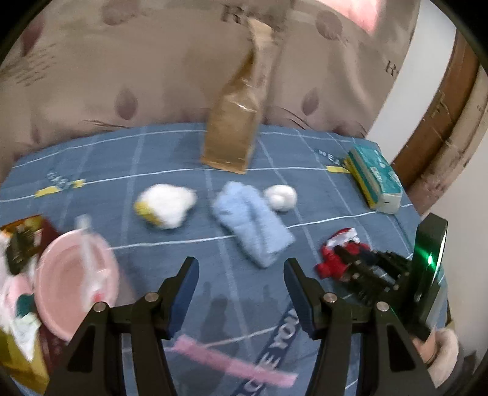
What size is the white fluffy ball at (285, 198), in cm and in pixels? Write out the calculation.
Real span ≈ 4.6 cm
Opposite edges: (265, 198), (297, 198)
Span in the image = 297 - 265 = 32 px
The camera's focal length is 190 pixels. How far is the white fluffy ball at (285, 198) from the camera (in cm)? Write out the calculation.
Depth = focal length * real span / span in the image = 190 * 4.6 / 32 = 27.3 cm
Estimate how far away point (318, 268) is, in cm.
22.6
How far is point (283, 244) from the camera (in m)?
0.212
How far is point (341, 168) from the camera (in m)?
0.392
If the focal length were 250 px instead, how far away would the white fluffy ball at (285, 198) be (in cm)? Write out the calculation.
Depth = focal length * real span / span in the image = 250 * 4.6 / 32 = 35.9 cm
